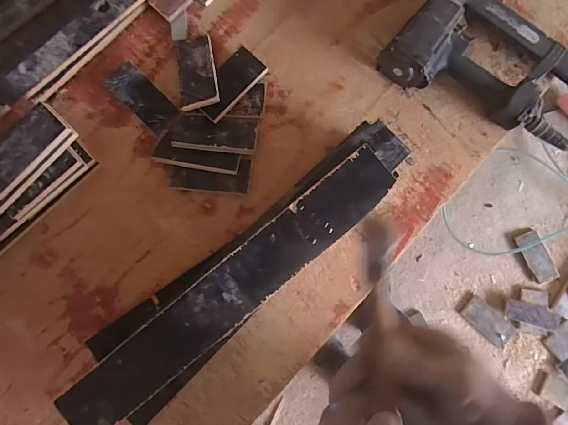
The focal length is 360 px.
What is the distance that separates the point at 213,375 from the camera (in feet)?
1.924

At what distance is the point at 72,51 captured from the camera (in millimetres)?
588

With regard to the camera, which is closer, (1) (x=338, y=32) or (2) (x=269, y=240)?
(2) (x=269, y=240)

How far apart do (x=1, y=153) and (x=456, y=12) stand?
75.0 centimetres

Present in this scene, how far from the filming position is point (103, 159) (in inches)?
24.26

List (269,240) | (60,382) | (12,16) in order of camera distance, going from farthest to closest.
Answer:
1. (12,16)
2. (60,382)
3. (269,240)

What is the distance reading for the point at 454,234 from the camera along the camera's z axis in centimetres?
123.1

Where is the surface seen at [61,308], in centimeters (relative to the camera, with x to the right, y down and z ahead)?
(-36.8, 16.0, 59.2)

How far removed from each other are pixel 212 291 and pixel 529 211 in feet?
4.039

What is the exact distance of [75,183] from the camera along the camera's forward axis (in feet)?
1.960

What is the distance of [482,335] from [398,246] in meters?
0.839

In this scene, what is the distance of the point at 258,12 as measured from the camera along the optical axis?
0.648 m

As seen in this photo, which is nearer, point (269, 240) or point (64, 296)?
point (269, 240)

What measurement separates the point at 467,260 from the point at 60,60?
126.2 cm

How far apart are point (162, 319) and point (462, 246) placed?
1077 mm

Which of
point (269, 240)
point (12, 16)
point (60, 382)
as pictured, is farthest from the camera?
point (12, 16)

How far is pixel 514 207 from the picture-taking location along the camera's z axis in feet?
4.121

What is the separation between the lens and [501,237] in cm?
123.8

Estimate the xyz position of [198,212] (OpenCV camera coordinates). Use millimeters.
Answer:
(-146, 0, 615)

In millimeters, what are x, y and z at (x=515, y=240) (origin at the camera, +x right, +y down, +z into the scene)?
(802, 99, 1236)

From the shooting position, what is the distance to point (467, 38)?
59.7 centimetres

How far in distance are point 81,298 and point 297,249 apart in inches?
14.77

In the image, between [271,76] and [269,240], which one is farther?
[271,76]
